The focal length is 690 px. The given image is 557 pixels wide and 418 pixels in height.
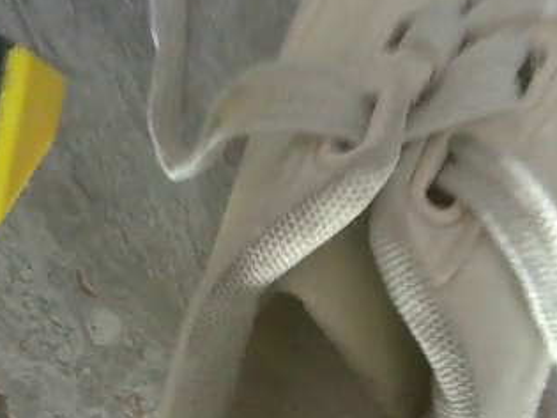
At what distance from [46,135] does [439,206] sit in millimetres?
79

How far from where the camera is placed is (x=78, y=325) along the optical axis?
0.666 feet

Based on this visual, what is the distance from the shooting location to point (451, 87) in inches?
5.41

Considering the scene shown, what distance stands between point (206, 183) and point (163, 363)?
5.5 centimetres

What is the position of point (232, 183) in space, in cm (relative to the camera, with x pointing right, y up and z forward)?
(-1.4, 0.7, 21.0)

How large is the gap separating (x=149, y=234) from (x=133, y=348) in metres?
0.03

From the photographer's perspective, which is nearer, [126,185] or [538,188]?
[538,188]

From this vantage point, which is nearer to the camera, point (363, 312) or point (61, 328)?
point (363, 312)

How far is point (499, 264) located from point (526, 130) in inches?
1.30

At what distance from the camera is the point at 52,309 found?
0.673ft

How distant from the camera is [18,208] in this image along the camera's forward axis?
215 millimetres

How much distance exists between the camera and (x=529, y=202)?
0.12 m

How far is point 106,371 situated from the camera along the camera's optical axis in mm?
198

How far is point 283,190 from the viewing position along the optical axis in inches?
5.06

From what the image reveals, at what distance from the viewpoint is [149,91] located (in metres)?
0.22

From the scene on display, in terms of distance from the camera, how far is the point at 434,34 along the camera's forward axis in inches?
5.68

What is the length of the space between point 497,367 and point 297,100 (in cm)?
6.2

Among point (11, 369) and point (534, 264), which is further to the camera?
point (11, 369)

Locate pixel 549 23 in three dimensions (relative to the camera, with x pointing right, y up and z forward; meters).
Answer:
(0.059, 0.040, 0.150)

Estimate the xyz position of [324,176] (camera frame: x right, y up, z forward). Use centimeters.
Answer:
(0.8, 0.6, 12.2)

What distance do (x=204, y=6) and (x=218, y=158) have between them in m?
0.05
